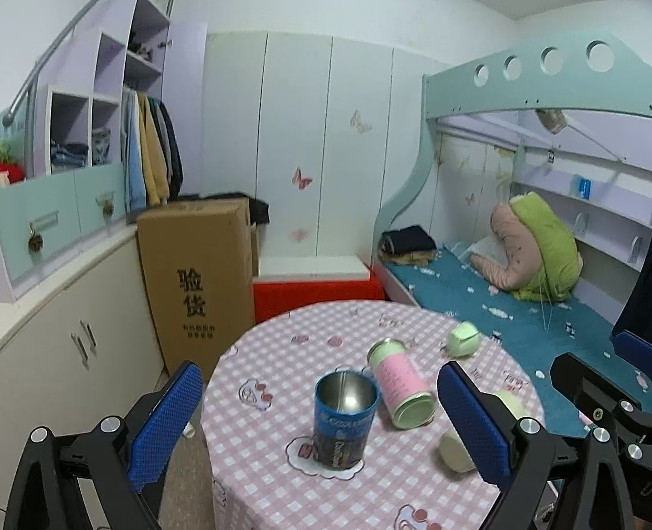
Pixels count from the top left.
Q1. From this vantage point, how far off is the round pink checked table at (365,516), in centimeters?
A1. I'd estimate 23.0 centimeters.

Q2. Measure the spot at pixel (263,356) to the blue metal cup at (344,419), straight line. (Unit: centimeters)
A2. 27.7 centimeters

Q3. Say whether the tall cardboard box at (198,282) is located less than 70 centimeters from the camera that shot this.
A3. No

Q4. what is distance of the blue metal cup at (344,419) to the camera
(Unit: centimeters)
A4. It's about 25.4 centimeters away.

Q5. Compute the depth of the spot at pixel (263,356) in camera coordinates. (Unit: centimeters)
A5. Looks like 49.9 centimeters.

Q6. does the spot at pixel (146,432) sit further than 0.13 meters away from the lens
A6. No

